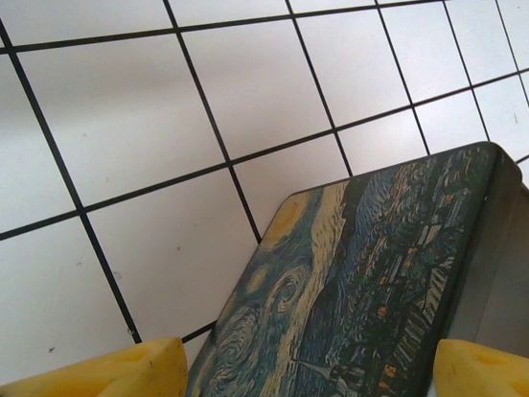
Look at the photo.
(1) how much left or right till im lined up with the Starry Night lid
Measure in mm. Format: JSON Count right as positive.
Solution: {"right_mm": 3}
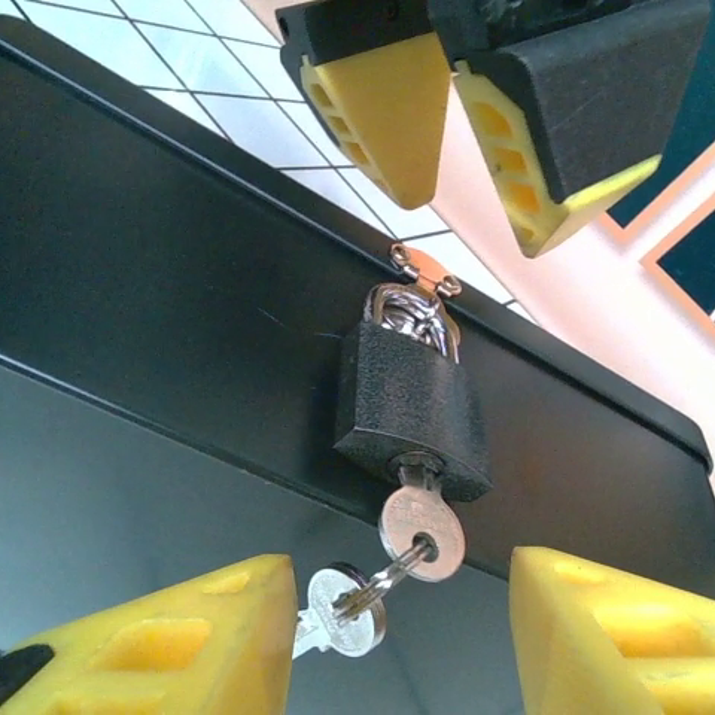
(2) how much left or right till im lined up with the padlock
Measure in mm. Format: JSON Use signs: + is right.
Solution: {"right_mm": 2}
